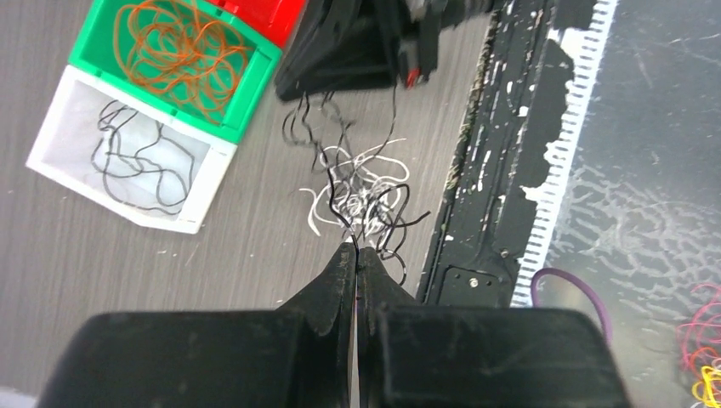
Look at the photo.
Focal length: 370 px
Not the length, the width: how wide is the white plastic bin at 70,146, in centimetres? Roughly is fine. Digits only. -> 12
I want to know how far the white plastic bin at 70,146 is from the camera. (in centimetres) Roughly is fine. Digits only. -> 42
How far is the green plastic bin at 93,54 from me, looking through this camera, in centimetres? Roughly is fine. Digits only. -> 39
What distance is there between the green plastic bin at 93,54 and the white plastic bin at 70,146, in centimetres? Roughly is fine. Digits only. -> 11
